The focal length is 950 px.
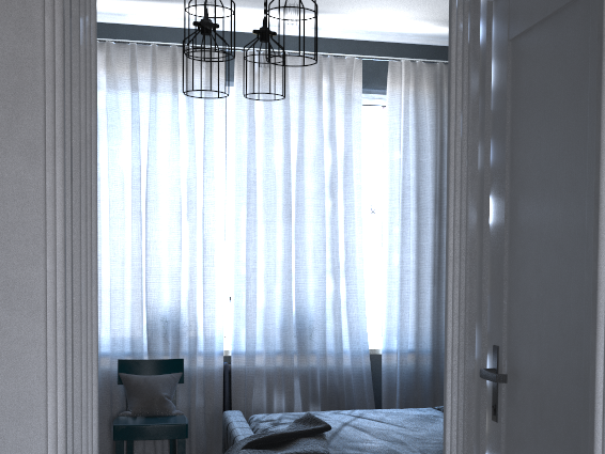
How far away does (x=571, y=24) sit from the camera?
2.15 metres

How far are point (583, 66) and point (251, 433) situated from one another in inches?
120

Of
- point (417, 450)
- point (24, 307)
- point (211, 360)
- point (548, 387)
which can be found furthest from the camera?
point (211, 360)

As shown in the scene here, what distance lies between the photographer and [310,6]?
6052 millimetres

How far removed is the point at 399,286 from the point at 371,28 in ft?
5.76

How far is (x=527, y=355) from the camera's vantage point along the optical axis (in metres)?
2.34

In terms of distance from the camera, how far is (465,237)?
268 centimetres

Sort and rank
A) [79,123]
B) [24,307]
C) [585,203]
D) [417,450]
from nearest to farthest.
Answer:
[24,307] → [585,203] → [79,123] → [417,450]

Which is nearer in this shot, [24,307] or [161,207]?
[24,307]

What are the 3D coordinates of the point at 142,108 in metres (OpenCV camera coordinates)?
(-1.00, -0.74, 6.19)

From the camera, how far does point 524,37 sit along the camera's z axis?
95.9 inches

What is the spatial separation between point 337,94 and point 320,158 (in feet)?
1.50

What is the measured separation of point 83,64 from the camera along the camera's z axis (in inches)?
100

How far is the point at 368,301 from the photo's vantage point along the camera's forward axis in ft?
22.3

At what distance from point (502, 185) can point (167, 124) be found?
396cm

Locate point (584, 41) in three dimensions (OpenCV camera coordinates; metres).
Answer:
(0.62, -0.41, 2.08)

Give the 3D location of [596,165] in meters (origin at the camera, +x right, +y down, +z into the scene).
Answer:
(0.56, -0.12, 1.79)

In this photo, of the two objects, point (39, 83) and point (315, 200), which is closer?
point (39, 83)

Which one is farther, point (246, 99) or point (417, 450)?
point (246, 99)

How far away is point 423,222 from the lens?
639 centimetres

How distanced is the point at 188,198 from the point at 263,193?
48 cm

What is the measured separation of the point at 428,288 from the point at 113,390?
216 cm

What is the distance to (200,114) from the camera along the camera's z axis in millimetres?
6258
